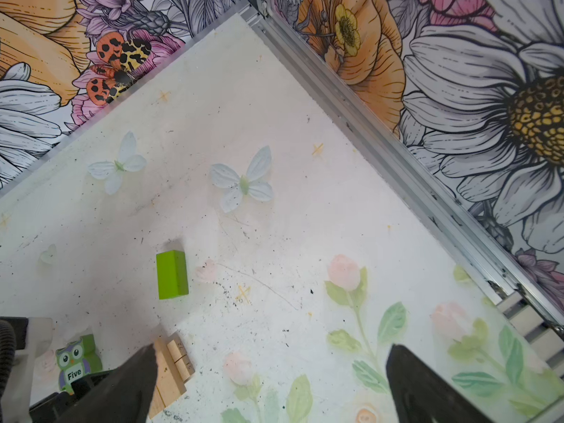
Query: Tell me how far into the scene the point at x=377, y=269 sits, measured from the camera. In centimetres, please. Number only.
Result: 31.4
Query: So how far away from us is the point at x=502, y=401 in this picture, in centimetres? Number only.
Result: 26.1
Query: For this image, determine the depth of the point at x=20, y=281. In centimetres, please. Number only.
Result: 38.8
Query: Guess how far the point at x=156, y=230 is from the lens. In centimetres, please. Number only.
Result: 37.5
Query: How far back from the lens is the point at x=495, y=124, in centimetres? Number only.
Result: 26.2
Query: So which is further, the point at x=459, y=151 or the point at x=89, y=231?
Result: point at x=89, y=231
